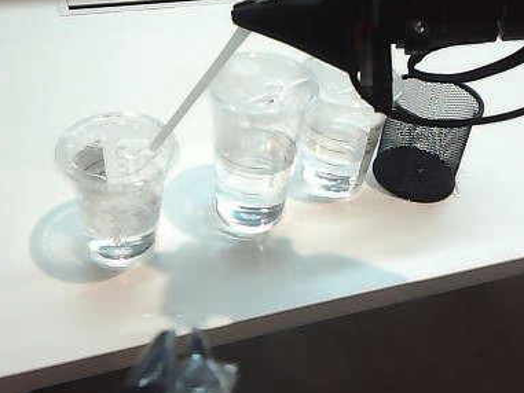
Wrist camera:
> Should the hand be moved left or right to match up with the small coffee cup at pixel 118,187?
Left
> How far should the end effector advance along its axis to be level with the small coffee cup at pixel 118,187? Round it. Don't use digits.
Thirty-one centimetres
